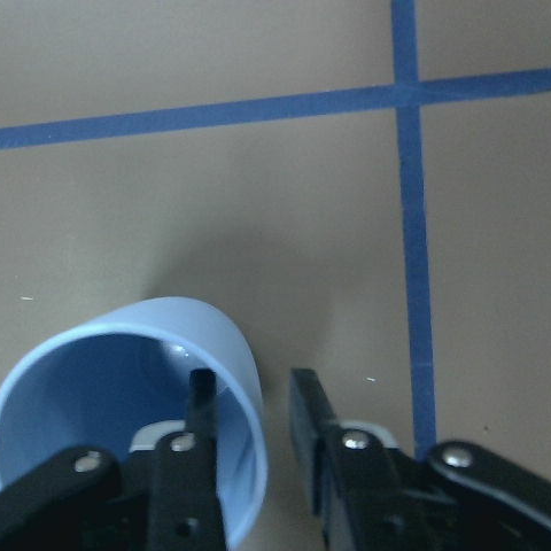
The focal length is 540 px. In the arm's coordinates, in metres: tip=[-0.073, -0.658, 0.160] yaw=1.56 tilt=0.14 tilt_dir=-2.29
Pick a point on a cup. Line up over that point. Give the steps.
Cup: pixel (108, 378)
Spot straight below the gripper: (254, 403)
Gap right in the picture ≈ -0.061 m
Gap up in the picture ≈ -0.009 m (measured in the arm's xy plane; from this camera angle, the point appears above the landing spot)
Picture right, in the arm's axes = (cos(yaw), sin(yaw)) = (cos(1.56), sin(1.56)) = (0.011, 1.000)
Picture up, in the arm's axes = (-sin(yaw), cos(yaw)) = (-1.000, 0.011)
Move = gap right · picture right + gap up · picture up = -0.061 · (0.011, 1.000) + (-0.009) · (-1.000, 0.011) = (0.008, -0.061) m
Target = tip + move = (-0.073, -0.658) + (0.008, -0.061) = (-0.065, -0.719) m
Distance to move = √(0.008² + (-0.061)²) = 0.062 m
Lined up to begin with (within 0.02 m)? 0.062 ≥ 0.02, so no
